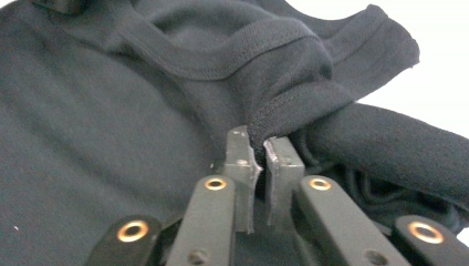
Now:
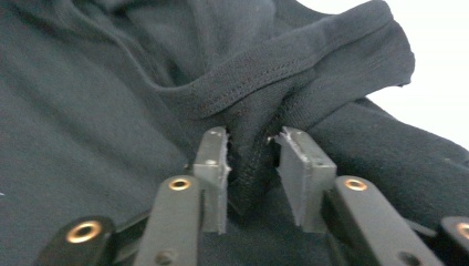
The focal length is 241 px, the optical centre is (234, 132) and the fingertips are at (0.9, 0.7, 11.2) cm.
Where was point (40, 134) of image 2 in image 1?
[53, 169]
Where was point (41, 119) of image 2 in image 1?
[54, 154]
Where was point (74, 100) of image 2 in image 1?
[84, 134]
